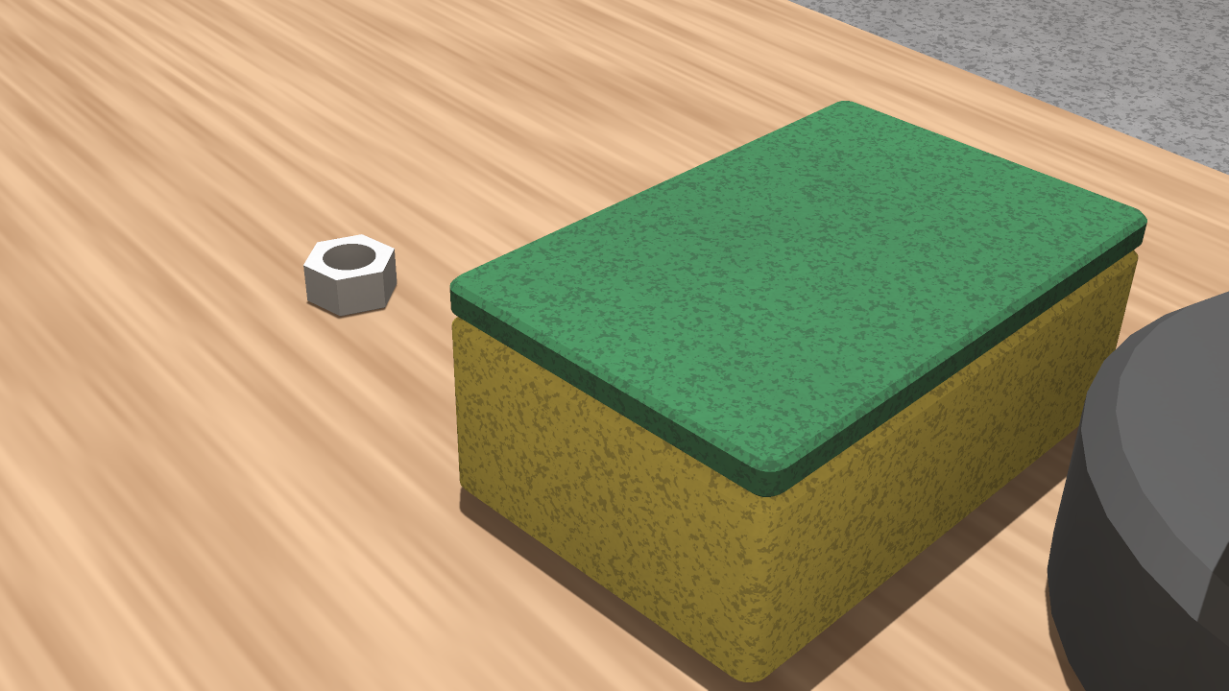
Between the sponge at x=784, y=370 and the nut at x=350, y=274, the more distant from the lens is the nut.
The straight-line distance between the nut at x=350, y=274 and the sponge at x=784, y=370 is 11.3 cm.
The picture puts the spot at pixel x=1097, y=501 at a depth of 19.8 cm.
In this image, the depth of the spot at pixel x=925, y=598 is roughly 22.5 cm.
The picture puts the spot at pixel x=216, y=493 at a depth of 24.3 cm.
